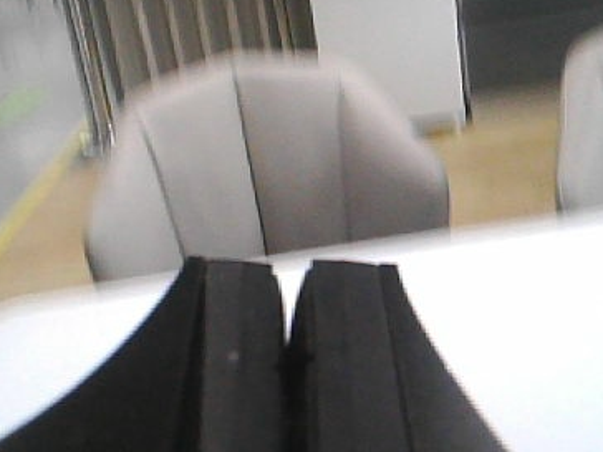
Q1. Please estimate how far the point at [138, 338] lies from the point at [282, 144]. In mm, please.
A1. 1082 millimeters

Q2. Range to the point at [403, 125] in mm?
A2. 1131 millimeters

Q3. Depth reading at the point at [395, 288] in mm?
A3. 109 millimeters

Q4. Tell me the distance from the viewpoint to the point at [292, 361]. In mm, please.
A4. 100 millimeters

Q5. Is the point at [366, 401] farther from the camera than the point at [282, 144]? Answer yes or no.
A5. no

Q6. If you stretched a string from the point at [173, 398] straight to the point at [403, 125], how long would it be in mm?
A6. 1073 millimeters

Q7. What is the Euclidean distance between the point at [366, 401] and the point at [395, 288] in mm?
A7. 26 millimeters

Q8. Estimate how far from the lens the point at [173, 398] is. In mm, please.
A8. 82 millimeters

